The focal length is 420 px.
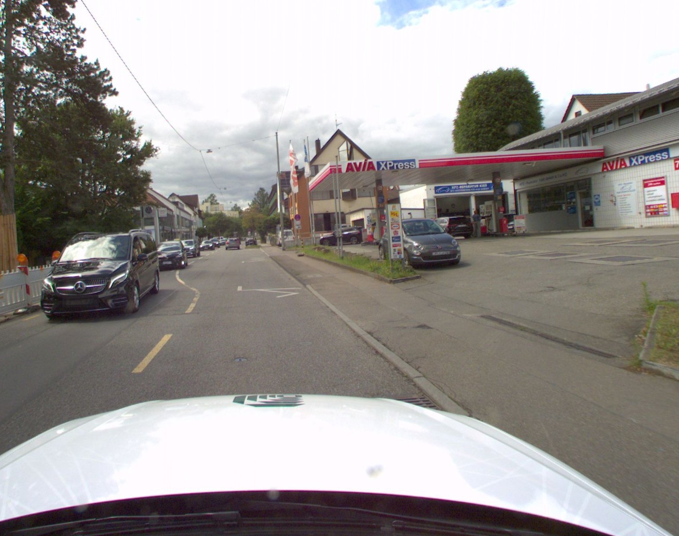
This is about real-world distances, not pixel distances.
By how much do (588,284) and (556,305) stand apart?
5.06 ft

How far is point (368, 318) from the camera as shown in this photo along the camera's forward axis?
7893 mm

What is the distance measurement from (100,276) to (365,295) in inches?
233

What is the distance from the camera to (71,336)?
21.8 ft

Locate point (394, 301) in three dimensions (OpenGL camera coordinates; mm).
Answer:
(1058, -697, -9508)

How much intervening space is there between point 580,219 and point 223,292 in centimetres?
2300

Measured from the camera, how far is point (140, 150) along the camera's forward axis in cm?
3093

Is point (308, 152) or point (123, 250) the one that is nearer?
point (123, 250)

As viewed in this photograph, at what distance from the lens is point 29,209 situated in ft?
81.4

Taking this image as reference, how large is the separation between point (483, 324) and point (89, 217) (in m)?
27.7

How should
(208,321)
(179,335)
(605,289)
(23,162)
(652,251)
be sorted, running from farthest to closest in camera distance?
1. (23,162)
2. (652,251)
3. (605,289)
4. (208,321)
5. (179,335)

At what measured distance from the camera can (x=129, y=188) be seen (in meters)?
28.8

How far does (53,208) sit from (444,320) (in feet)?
93.4

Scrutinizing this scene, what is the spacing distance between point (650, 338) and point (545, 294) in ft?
11.4

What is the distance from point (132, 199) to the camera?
3219 cm

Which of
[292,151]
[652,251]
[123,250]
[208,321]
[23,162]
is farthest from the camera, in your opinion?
[292,151]

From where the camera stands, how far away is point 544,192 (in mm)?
31739

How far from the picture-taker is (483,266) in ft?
42.3

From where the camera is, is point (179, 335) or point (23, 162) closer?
point (179, 335)

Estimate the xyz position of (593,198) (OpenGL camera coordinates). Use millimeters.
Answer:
(13642, 3924, -26328)

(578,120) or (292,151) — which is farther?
(292,151)

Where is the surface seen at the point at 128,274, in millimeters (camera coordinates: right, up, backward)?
(-4673, -153, -8643)

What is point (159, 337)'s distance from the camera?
651 cm
